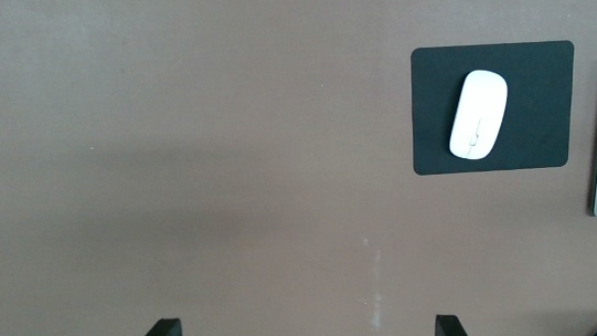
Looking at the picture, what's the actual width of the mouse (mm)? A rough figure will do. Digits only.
56
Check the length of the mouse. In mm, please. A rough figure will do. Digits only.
111
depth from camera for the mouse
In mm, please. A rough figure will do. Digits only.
528
